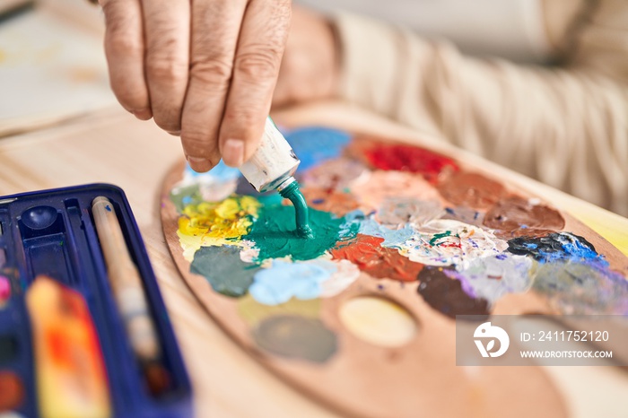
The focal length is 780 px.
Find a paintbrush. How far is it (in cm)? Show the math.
Position in the image: (129, 293)
Edge pixels: (99, 196), (160, 390)
Apparent size = sqrt((160 - 99)**2 + (390 - 196)**2) = 203 px
Actual size ~ 7.5 cm
Depth = focal length * actual size / apparent size = 780 * 7.5 / 203 = 28.8 cm
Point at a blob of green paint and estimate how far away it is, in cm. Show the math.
Position in the image: (288, 239)
Edge pixels: (242, 237), (356, 233)
Apparent size = sqrt((356 - 242)**2 + (237 - 233)**2) = 114 px
Actual size ~ 5.0 cm
Depth = focal length * actual size / apparent size = 780 * 5.0 / 114 = 34.2 cm
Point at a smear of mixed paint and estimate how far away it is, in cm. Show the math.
Position in the image: (450, 244)
Edge pixels: (400, 246), (505, 242)
Apparent size = sqrt((505 - 400)**2 + (246 - 242)**2) = 105 px
Actual size ~ 4.6 cm
Depth = focal length * actual size / apparent size = 780 * 4.6 / 105 = 34.2 cm
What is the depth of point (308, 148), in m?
0.417
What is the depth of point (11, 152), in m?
0.387
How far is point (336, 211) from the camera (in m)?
0.360
